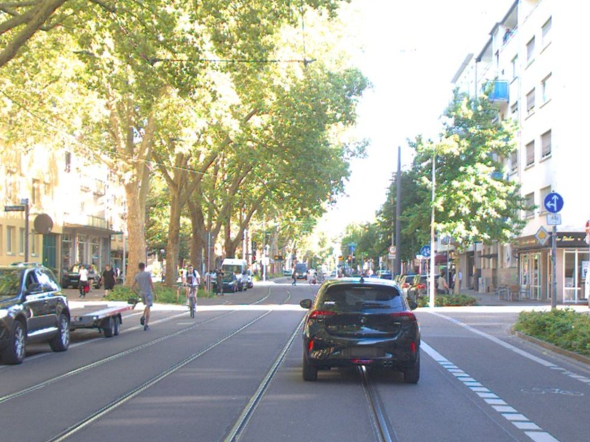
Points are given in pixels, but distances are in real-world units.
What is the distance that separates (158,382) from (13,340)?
13.4 feet

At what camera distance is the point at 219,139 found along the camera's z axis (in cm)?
5461

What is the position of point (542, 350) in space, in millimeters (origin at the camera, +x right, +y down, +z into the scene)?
(5578, 2788, 21908)

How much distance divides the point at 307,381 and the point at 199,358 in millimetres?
4494

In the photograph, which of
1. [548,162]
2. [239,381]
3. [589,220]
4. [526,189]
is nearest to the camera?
[239,381]

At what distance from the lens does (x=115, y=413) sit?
1080 centimetres

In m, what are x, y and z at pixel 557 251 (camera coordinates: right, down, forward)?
(13.02, 1.43, 48.15)

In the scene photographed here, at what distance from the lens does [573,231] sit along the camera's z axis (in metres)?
47.9

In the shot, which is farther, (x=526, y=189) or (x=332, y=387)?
(x=526, y=189)

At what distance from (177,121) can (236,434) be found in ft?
131

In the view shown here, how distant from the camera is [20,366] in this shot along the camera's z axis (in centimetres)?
1692

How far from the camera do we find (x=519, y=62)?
58113 mm

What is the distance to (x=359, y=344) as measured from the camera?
1322 centimetres

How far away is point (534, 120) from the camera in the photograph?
54.2 m

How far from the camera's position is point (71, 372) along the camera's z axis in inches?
614

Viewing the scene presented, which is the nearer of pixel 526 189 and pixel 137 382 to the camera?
pixel 137 382

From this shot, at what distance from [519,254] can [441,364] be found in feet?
135

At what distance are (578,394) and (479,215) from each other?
33.7 m

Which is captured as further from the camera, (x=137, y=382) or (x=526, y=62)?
(x=526, y=62)

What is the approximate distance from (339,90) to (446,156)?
9.75 metres

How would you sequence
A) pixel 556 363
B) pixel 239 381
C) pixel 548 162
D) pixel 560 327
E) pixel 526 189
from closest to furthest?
1. pixel 239 381
2. pixel 556 363
3. pixel 560 327
4. pixel 548 162
5. pixel 526 189

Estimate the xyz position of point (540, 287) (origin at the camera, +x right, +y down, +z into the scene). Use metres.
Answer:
(13.15, 3.42, 52.11)

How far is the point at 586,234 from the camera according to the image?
43550 millimetres
